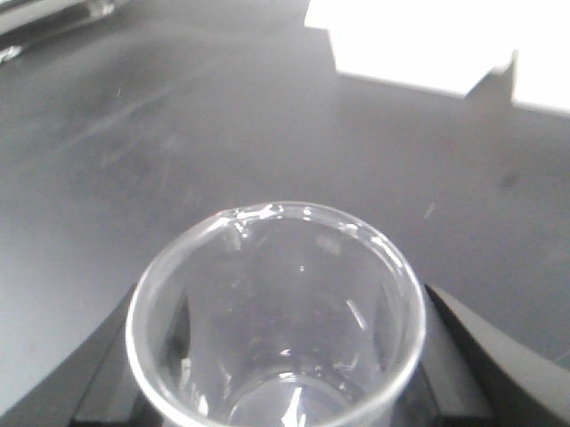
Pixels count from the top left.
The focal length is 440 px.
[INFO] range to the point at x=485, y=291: 22.8 centimeters.
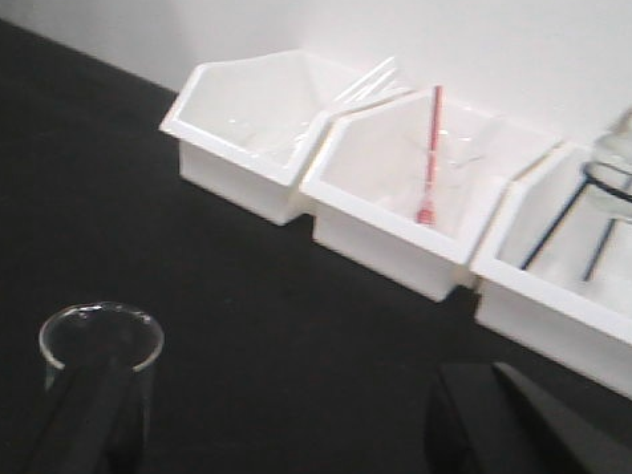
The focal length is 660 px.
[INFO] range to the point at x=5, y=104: 77.3 centimeters.
